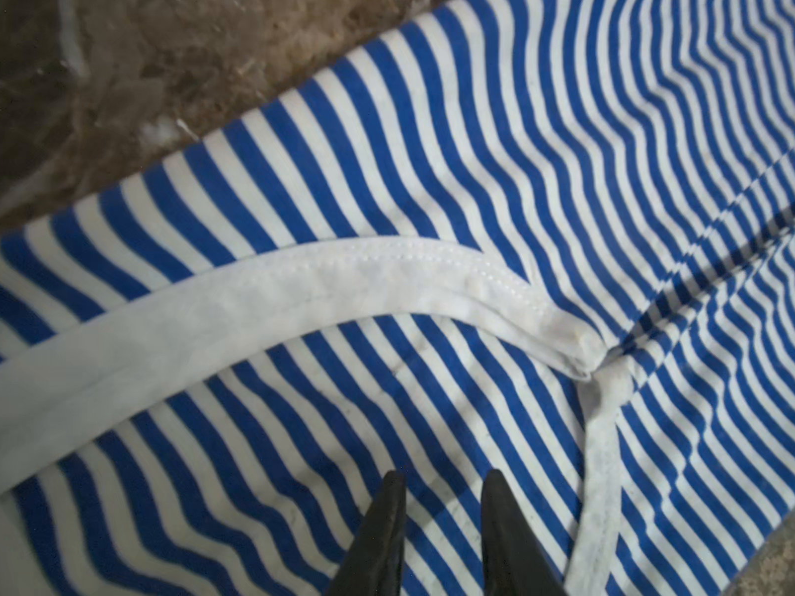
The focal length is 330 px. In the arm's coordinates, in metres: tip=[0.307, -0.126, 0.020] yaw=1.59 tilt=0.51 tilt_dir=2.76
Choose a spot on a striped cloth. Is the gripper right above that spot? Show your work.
Striped cloth: pixel (555, 187)
Going straight down, the gripper lands at: (440, 477)
Error right in the picture ≈ 0.038 m
Error up in the picture ≈ 0.083 m
Picture right, in the arm's axes = (cos(yaw), sin(yaw)) = (cos(1.59), sin(1.59)) = (-0.019, 1.000)
Picture up, in the arm's axes = (-sin(yaw), cos(yaw)) = (-1.000, -0.019)
Move = error right × picture right + error up × picture up = 0.038 × (-0.019, 1.000) + 0.083 × (-1.000, -0.019) = (-0.084, 0.036) m
New position = tip + move = (0.307, -0.126) + (-0.084, 0.036) = (0.223, -0.090) m
Distance to move = √((-0.084)² + 0.036²) = 0.091 m
Lined up (within 0.02 m)? 0.091 ≥ 0.02, so no
